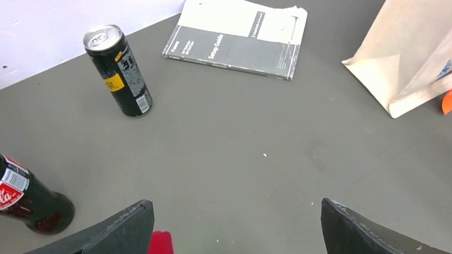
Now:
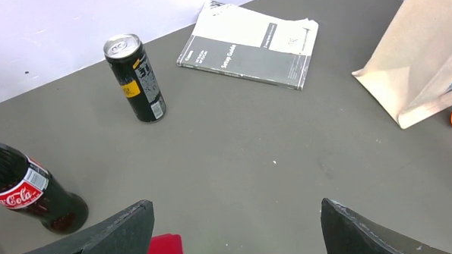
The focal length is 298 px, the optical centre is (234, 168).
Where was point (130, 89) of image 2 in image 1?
[113, 82]
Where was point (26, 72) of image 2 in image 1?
[4, 66]
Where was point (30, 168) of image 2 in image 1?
[8, 169]
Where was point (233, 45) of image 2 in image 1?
[220, 34]
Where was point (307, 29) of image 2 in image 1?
[296, 18]
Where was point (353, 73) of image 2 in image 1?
[343, 62]
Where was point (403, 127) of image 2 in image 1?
[393, 116]
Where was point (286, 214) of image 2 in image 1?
[277, 207]
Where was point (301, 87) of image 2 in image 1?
[290, 77]
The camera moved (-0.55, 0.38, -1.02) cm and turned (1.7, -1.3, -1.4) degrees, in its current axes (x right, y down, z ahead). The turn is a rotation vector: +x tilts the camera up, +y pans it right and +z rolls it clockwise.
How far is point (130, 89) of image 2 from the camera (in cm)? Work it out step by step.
Match in image 1: (113, 82)
Lens distortion: small
Corrected for the turn = (113, 82) rotated by (-1.7, 1.3, 1.4) degrees = (124, 89)
Disparity in x = 124 - 130 = -6 px, too small to triangulate
Depth ≈ 45.7 cm
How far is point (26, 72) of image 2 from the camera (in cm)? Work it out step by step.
Match in image 1: (4, 66)
Lens distortion: small
Corrected for the turn = (4, 66) rotated by (-1.7, 1.3, 1.4) degrees = (19, 72)
Disparity in x = 19 - 26 = -7 px, too small to triangulate
Depth ≈ 56.1 cm
